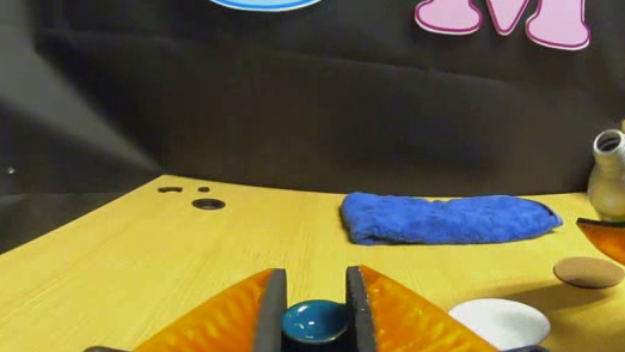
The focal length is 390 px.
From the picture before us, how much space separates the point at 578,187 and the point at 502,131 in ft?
0.90

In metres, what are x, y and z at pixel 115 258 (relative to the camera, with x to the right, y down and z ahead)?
(-0.219, 0.116, 0.388)

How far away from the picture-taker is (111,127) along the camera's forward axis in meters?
0.66

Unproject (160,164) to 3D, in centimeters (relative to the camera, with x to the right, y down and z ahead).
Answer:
(-30.3, -1.6, 72.8)

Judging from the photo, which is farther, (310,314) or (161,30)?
(161,30)

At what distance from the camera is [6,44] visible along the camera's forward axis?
1.599ft

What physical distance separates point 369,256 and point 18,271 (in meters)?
0.41

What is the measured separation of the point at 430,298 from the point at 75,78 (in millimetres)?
688

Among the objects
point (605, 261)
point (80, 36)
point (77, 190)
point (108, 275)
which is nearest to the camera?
point (108, 275)

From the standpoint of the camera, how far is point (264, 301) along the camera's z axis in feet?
0.40

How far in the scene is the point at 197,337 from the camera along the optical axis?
3.86 inches

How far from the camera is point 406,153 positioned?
2.240 ft

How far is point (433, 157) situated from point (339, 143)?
0.18 m

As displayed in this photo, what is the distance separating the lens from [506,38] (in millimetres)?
573

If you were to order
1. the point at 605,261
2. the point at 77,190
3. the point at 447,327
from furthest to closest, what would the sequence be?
the point at 77,190
the point at 605,261
the point at 447,327

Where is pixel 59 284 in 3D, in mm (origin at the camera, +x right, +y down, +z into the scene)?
(-240, 135, 303)

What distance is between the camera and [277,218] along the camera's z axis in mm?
602

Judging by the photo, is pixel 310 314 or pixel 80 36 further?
pixel 80 36

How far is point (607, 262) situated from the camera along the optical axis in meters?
0.39

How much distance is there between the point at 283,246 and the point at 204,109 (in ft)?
1.04

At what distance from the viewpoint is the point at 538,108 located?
2.075 feet

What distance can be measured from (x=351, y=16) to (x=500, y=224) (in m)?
0.44
